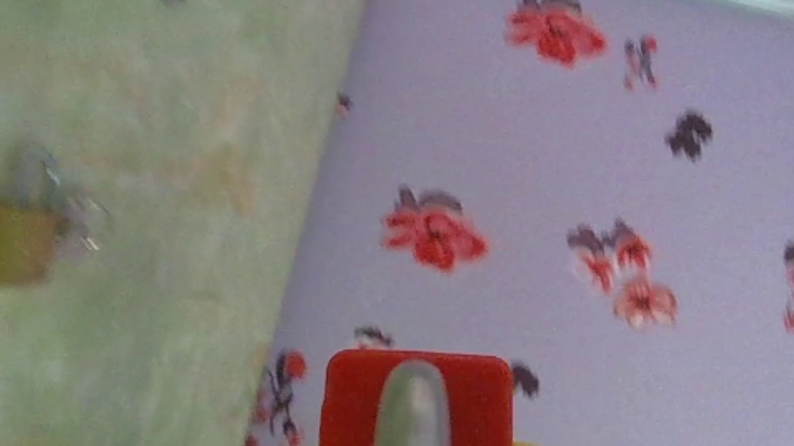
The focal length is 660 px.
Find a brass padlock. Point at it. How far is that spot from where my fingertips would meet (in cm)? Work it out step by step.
Where the fingertips would meet: at (410, 440), depth ≈ 9.5 cm
Brass padlock: at (24, 218), depth ≈ 19.5 cm
Ahead = object depth - fingertip depth = 19.5 - 9.5 = 10.0 cm
Right of the fingertips ≈ -11.5 cm
Down from the fingertips ≈ -3.5 cm
Straight-line distance = sqrt(ahead^2 + right^2 + down^2) = sqrt(10.0^2 + (-11.5)^2 + (-3.5)^2) = 15.6 cm
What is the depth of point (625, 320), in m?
0.71
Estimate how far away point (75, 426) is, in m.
0.28
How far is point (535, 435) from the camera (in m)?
0.70
